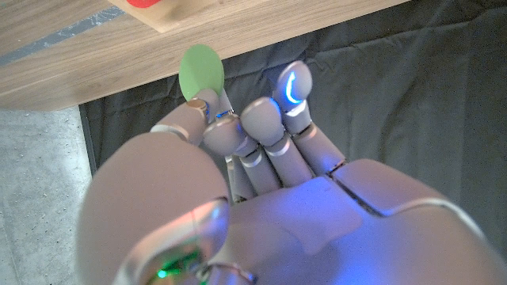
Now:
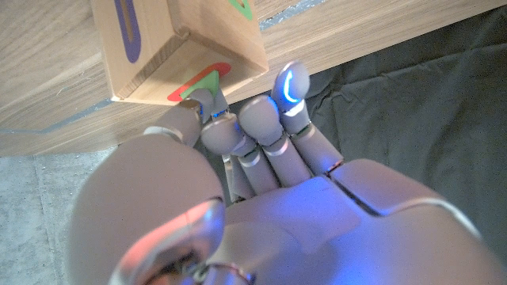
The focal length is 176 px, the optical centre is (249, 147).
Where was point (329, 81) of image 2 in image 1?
[305, 47]
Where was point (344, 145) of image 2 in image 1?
[315, 112]
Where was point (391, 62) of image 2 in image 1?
[361, 33]
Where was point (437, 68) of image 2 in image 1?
[399, 43]
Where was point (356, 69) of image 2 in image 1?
[329, 37]
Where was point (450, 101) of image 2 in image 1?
[406, 75]
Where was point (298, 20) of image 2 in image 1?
out of view
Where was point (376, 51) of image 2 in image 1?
[349, 21]
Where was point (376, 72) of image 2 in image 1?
[347, 42]
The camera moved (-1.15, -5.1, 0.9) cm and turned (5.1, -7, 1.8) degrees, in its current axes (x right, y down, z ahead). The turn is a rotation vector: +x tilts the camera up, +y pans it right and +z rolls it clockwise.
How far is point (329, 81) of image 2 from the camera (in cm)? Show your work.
In image 1: (305, 47)
Lens distortion: small, but non-square pixels can throw off triangulation
Estimated depth ~ 47.1 cm
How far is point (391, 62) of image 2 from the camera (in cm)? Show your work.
In image 1: (361, 33)
Lens distortion: small, but non-square pixels can throw off triangulation
Estimated depth ~ 43.7 cm
